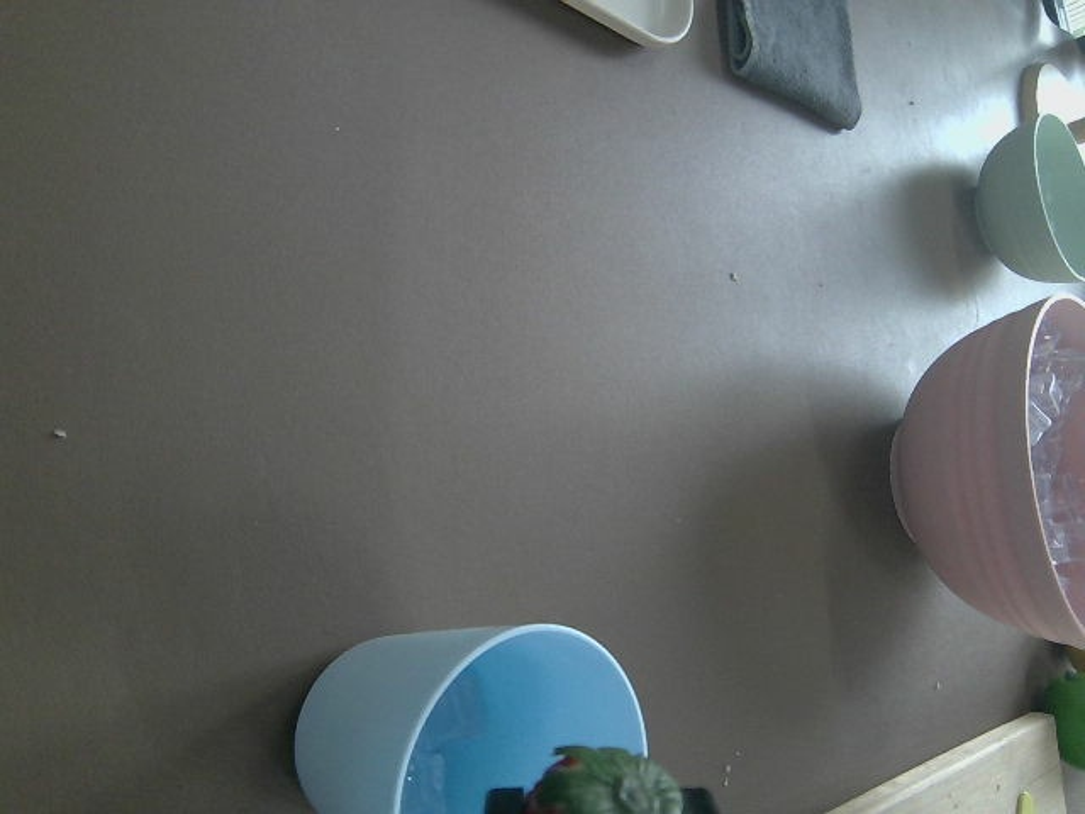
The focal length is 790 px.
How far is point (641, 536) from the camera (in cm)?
34.1
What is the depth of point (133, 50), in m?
0.234
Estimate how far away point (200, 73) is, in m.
0.246
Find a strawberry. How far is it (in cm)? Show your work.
Pixel: (609, 786)
Endpoints: (539, 780), (675, 780)
Span in pixels = 675 - 539 = 136 px
Real span ~ 2.4 cm
Distance = focal length * real span / span in pixels = 790 * 2.4 / 136 = 13.9 cm
